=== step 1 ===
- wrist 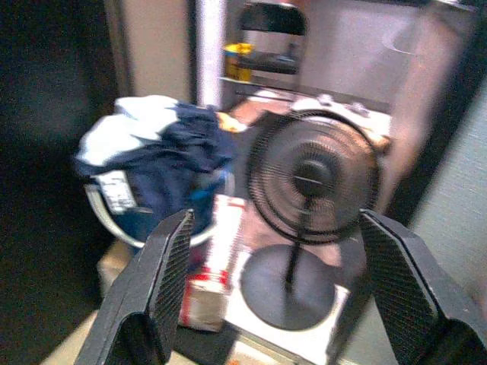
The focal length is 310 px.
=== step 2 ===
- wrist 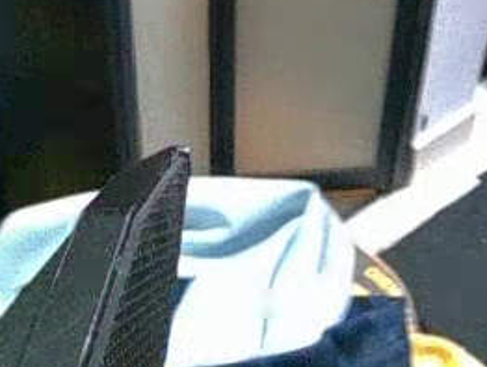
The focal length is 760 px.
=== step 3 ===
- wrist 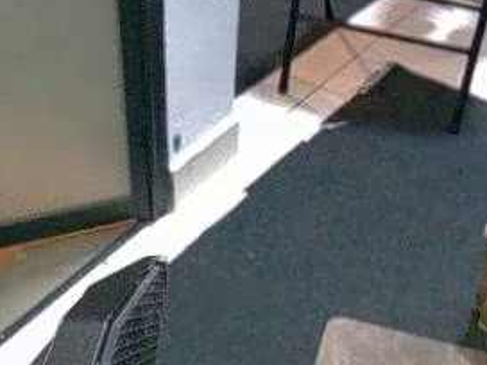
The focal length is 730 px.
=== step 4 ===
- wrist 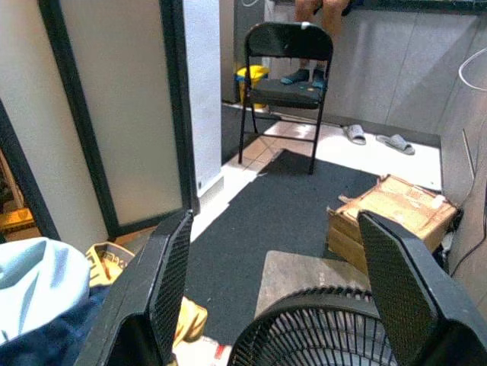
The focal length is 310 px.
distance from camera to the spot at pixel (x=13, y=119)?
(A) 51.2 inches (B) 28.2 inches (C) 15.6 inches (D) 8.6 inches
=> (B)
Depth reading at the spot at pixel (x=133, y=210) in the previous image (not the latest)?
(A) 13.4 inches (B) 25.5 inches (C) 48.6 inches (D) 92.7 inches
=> (C)
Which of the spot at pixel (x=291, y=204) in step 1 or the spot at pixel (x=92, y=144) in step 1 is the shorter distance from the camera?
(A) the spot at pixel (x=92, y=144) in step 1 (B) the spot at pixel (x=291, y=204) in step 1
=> (A)
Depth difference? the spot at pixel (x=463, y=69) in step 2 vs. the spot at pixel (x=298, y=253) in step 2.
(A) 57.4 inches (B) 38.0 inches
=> (B)
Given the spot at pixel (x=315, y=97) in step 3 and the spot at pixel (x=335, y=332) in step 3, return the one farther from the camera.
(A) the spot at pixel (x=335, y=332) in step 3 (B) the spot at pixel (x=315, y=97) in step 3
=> (B)
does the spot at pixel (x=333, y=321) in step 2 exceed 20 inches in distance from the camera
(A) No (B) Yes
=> (A)
